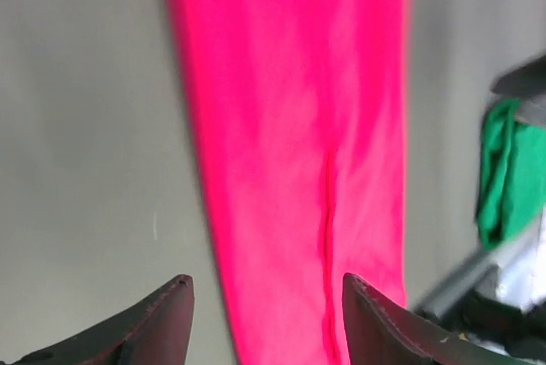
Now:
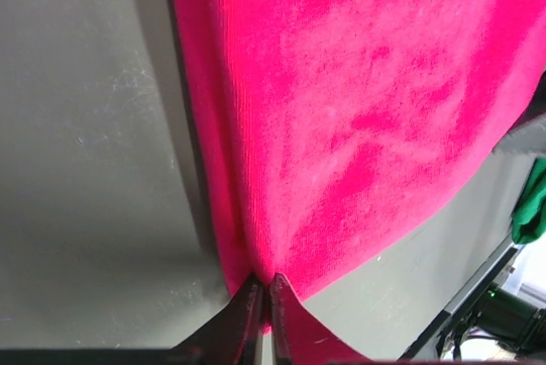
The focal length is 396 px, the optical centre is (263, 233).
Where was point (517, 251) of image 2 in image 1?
[499, 264]
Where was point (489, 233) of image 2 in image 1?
[453, 227]
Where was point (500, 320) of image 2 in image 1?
[488, 320]
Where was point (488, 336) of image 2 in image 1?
[482, 339]
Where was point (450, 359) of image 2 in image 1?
on the gripper
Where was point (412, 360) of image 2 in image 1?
on the gripper
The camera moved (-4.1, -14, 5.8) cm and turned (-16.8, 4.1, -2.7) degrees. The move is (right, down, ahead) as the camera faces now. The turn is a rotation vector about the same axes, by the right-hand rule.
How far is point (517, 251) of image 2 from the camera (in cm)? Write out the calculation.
Same point in image 1: (499, 264)
Lens distortion: small
Corrected for the turn = (499, 264) rotated by (16.8, -4.1, 2.7) degrees = (466, 158)
Parallax in y = 158 − 251 = -93 px
Pixels from centre = 158 − 233 = -75 px
Depth = (focal length × move down − pixels from centre × move ahead) ÷ parallax = (396 × (-14) − (-75) × 5.8) ÷ (-93) = (-5544 − (-435)) ÷ (-93) = -5109 ÷ (-93) = 54.9 cm
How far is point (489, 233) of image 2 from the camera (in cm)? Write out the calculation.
Same point in image 1: (453, 227)
Lens distortion: small
Corrected for the turn = (453, 227) rotated by (16.8, -4.1, 2.7) degrees = (430, 118)
Parallax in y = 118 − 233 = -115 px
Pixels from centre = 118 − 233 = -115 px
Depth = (focal length × move down − pixels from centre × move ahead) ÷ parallax = (396 × (-14) − (-115) × 5.8) ÷ (-115) = (-5544 − (-667)) ÷ (-115) = -4877 ÷ (-115) = 42.4 cm
